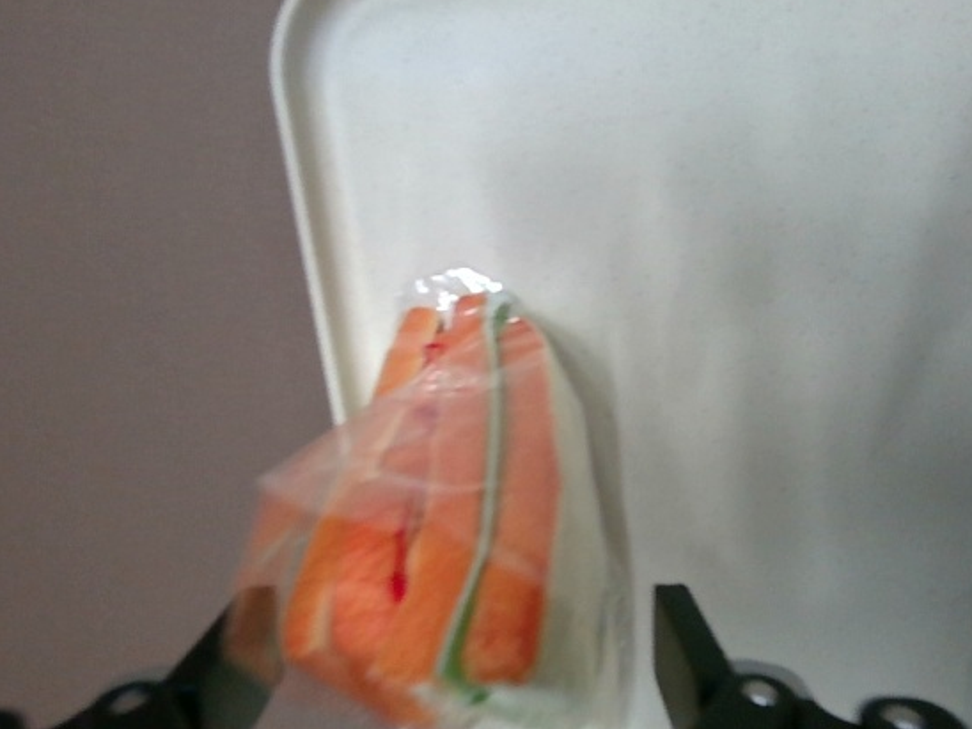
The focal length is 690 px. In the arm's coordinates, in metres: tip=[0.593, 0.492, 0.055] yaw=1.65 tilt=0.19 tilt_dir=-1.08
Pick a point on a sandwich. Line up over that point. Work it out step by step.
Sandwich: at (454, 538)
Going straight down, the gripper lands at: (472, 595)
Offset right in the picture ≈ 0.005 m (measured parallel to the ground, though from here the point appears left of the landing spot)
Offset up in the picture ≈ 0.028 m
Picture right, in the arm's axes = (cos(yaw), sin(yaw)) = (cos(1.65), sin(1.65)) = (-0.079, 0.997)
Picture up, in the arm's axes = (-sin(yaw), cos(yaw)) = (-0.997, -0.079)
Move = offset right × picture right + offset up × picture up = 0.005 × (-0.079, 0.997) + 0.028 × (-0.997, -0.079) = (-0.028, 0.003) m
New position = tip + move = (0.593, 0.492) + (-0.028, 0.003) = (0.565, 0.495) m
Distance to move = √((-0.028)² + 0.003²) = 0.028 m
Lined up already (within 0.02 m)? 0.028 ≥ 0.02, so no
